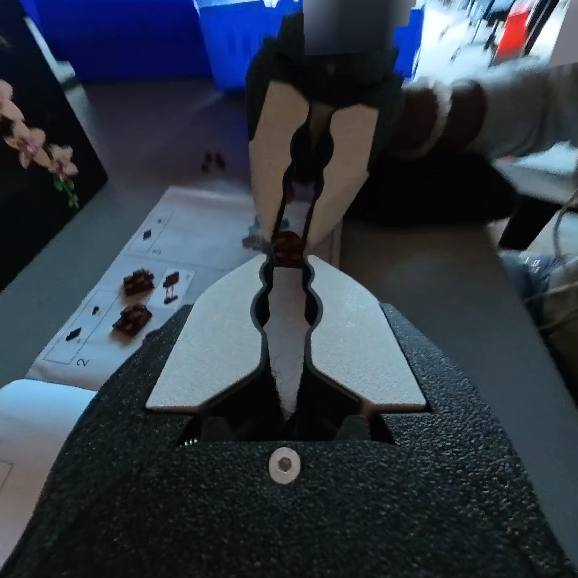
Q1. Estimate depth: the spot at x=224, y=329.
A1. roughly 8.5 centimeters

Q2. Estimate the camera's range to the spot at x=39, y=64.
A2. roughly 19.0 centimeters

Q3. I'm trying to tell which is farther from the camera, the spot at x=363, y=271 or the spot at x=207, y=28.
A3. the spot at x=207, y=28

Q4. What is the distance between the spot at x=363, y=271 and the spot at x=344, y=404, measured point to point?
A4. roughly 16.0 centimeters

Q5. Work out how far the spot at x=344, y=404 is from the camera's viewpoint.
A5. roughly 6.8 centimeters

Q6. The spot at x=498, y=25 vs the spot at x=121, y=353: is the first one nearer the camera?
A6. nope

